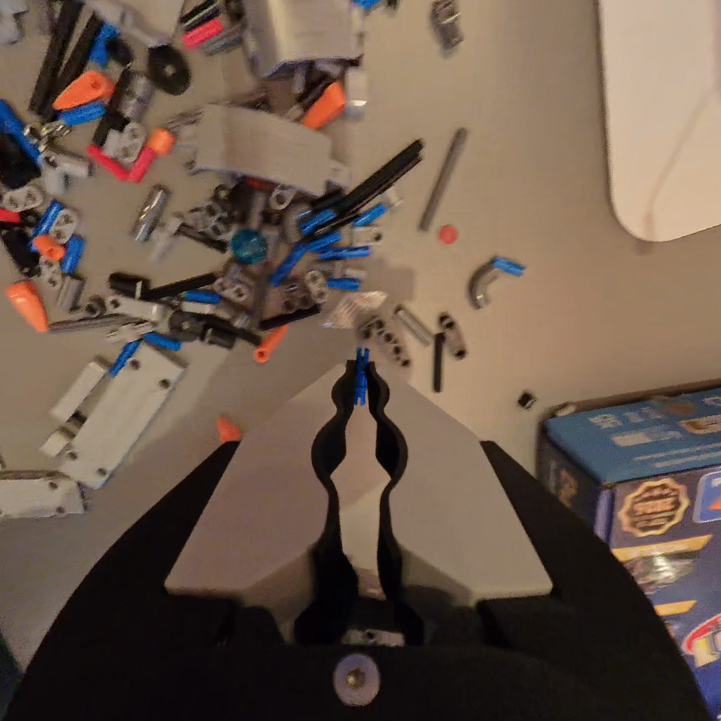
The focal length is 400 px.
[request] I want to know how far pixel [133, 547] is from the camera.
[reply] Depth: 0.066 m.
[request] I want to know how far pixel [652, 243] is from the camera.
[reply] Depth: 0.207 m.
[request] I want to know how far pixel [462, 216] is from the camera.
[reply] Depth: 0.198 m.
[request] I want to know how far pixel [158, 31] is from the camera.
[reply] Depth: 0.167 m.
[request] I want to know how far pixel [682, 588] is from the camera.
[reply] Depth: 0.193 m.
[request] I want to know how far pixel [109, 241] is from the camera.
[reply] Depth: 0.189 m.
